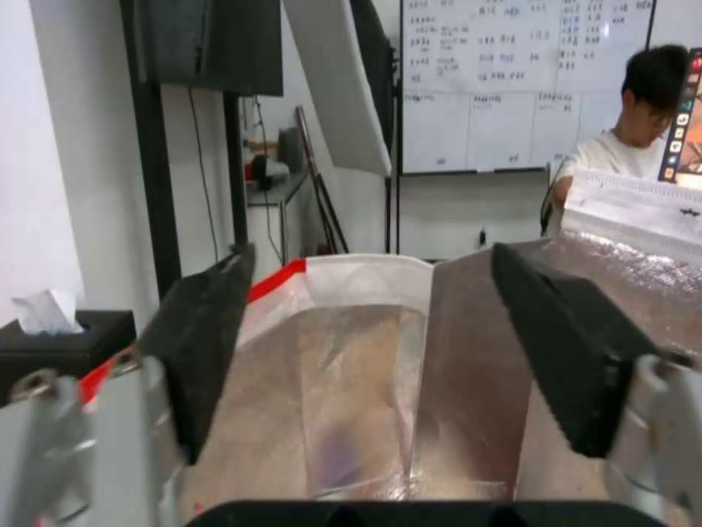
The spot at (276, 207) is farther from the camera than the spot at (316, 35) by 0.9 ft.
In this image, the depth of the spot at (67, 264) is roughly 2.2 ft.
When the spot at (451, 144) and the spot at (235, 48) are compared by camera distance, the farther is the spot at (451, 144).
